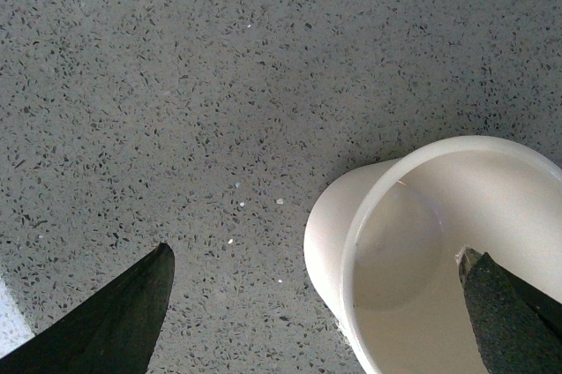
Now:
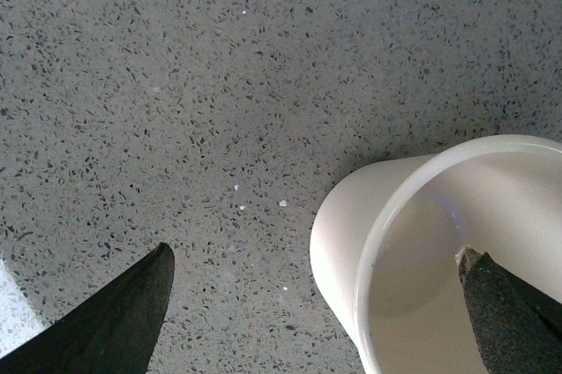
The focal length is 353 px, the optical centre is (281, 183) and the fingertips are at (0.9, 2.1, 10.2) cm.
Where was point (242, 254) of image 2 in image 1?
[240, 247]
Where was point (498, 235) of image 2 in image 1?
[478, 231]
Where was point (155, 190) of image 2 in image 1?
[162, 186]
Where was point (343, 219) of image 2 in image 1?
[333, 216]
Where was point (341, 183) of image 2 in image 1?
[334, 183]
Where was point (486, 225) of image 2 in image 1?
[468, 222]
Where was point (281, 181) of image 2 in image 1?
[279, 180]
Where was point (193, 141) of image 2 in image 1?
[199, 141]
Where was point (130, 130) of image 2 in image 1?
[141, 129]
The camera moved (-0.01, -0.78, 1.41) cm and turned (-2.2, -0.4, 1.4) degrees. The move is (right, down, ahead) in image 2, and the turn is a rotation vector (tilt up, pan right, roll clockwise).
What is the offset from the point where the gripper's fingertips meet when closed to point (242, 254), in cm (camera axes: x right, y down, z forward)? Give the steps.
Match in image 1: (240, 247)
Lens distortion: small
Corrected for the turn = (240, 247) rotated by (2.2, 0.4, -1.4) degrees = (244, 234)
Disparity in y = 234 - 254 = -20 px
Pixels from centre = 234 - 183 = 51 px
Depth = (focal length * move down - pixels from centre * move ahead) / disparity = (353 * (-0.78) - 51 * 1.41) / (-20) = (-275.34 - 71.91) / (-20) = -347.25 / (-20) = 17.4 cm
Right of the camera = (x - centre x) * depth / focal length = (242 - 281) * 17.4 / 353 = -1.9 cm
Down from the camera = (y - centre y) * depth / focal length = (254 - 183) * 17.4 / 353 = 3.5 cm
Offset = (right, down, depth) - fingertips = (-1.9, 3.5, 17.4) - (0.9, 2.1, 10.2) = (-2.8, 1.4, 7.2) cm
Is that point where the fingertips would close? no
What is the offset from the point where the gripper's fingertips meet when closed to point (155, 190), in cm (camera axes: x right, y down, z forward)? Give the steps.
Match in image 1: (162, 186)
Lens distortion: small
Corrected for the turn = (162, 186) rotated by (2.2, 0.4, -1.4) degrees = (165, 175)
Disparity in y = 175 - 190 = -15 px
Pixels from centre = 175 - 183 = -8 px
Depth = (focal length * move down - pixels from centre * move ahead) / disparity = (353 * (-0.78) - (-8) * 1.41) / (-15) = (-275.34 - (-11.28)) / (-15) = -264.06 / (-15) = 17.6 cm
Right of the camera = (x - centre x) * depth / focal length = (155 - 281) * 17.6 / 353 = -6.3 cm
Down from the camera = (y - centre y) * depth / focal length = (190 - 183) * 17.6 / 353 = 0.3 cm
Offset = (right, down, depth) - fingertips = (-6.3, 0.3, 17.6) - (0.9, 2.1, 10.2) = (-7.2, -1.8, 7.4) cm
Is that point where the fingertips would close? no
